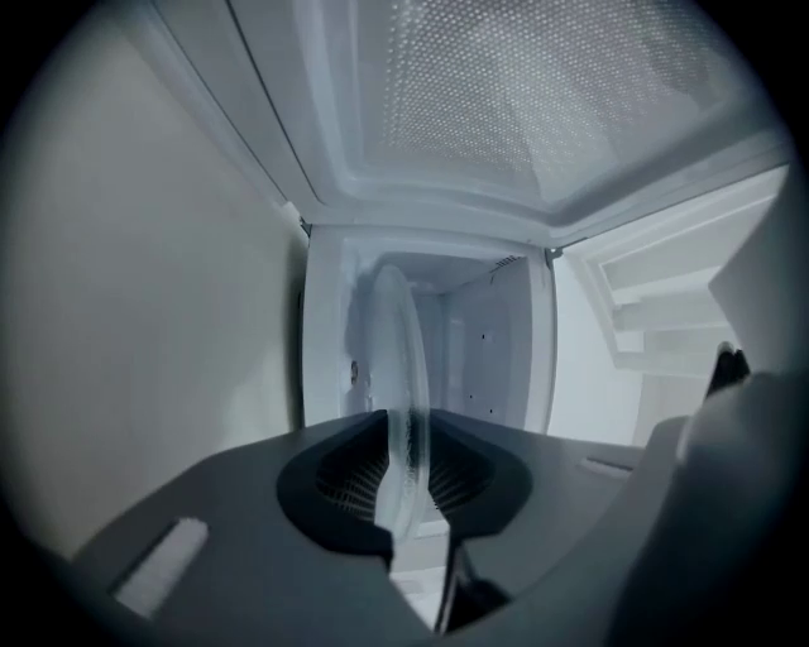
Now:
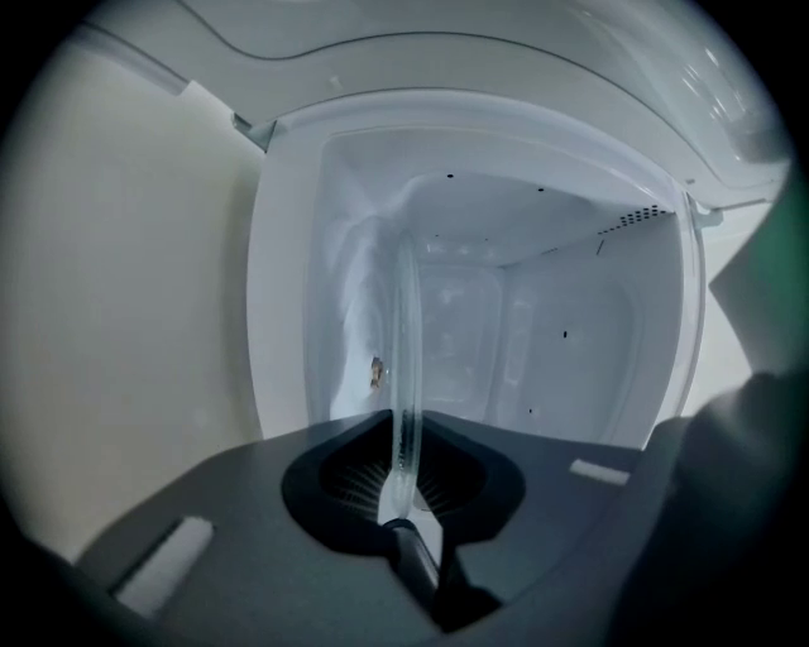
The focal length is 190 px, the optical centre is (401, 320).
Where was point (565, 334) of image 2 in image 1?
[483, 336]
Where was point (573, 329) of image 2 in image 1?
[487, 333]
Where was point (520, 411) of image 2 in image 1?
[464, 398]
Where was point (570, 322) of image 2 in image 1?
[484, 330]
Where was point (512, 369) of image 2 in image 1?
[454, 369]
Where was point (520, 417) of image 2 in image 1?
[465, 403]
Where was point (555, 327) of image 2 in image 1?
[477, 334]
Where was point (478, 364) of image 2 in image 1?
[429, 370]
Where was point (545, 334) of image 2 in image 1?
[471, 339]
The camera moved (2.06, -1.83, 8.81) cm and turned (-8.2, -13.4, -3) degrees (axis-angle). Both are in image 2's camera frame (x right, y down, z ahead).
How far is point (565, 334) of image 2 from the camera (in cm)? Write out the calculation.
Same point in image 1: (483, 336)
Lens distortion: too large to triangulate
Estimated depth ≈ 16.3 cm
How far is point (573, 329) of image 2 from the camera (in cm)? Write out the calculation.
Same point in image 1: (487, 333)
Lens distortion: too large to triangulate
Estimated depth ≈ 14.9 cm
